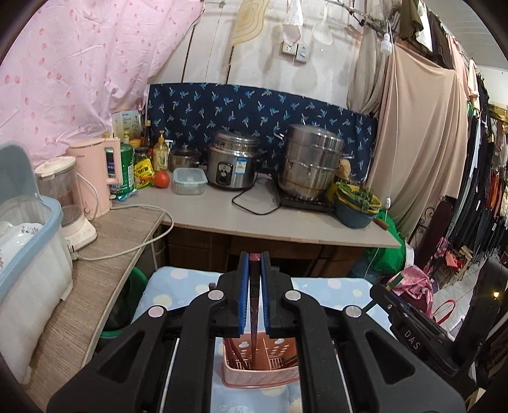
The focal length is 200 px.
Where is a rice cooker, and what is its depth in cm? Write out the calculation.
Location: (232, 165)
Edges: (228, 190), (236, 133)
Size in the image = √((236 − 228)² + (190 − 133)²) = 58 px
Actual size ≈ 26.4 cm
Depth = focal length × actual size / size in the image = 200 × 26.4 / 58 = 91.0 cm
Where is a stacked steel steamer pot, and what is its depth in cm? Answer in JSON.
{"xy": [310, 162], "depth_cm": 79.4}
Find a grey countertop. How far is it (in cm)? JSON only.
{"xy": [222, 219], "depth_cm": 70.1}
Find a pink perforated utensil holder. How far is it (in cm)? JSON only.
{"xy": [260, 365], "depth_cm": 24.8}
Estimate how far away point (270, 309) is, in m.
0.073
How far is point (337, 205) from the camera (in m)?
0.858
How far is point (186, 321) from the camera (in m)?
0.059
